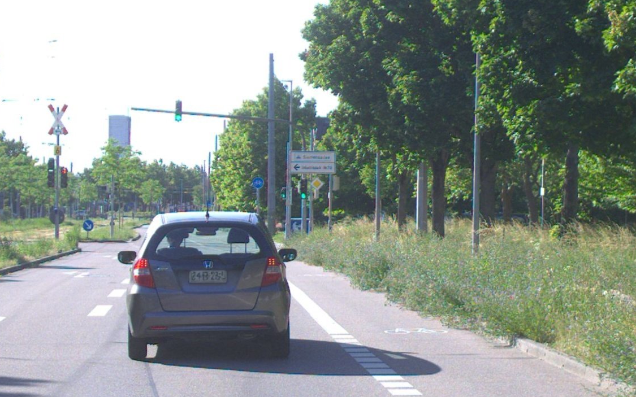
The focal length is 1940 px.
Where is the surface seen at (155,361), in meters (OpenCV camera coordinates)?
(-1.61, 1.60, 19.12)

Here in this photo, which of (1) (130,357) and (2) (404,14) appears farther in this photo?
(2) (404,14)

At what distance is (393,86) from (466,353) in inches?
1553

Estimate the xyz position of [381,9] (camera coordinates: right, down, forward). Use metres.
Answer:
(1.98, -5.90, 60.91)

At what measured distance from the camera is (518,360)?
19343mm

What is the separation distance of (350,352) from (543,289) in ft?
7.06

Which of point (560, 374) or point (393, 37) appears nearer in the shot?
point (560, 374)

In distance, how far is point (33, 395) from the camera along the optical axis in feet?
52.3

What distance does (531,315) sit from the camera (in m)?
21.0

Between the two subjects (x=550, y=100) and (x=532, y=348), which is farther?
(x=550, y=100)

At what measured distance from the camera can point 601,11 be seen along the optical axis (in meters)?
34.5

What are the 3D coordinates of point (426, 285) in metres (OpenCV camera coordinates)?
(1.56, 1.24, 27.82)

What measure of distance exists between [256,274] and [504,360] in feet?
8.78

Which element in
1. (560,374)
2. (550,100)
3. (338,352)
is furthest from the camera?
(550,100)

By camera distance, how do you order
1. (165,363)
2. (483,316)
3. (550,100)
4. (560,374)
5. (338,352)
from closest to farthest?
(560,374) → (165,363) → (338,352) → (483,316) → (550,100)

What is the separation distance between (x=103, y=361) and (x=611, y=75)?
2216 centimetres

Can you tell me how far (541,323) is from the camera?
20670 millimetres

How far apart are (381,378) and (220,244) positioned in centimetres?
232

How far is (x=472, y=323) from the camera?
24215mm

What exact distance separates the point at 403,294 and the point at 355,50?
1203 inches

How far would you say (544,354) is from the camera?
20.1m

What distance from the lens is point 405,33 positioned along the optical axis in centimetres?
5841

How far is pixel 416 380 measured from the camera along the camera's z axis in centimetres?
1740
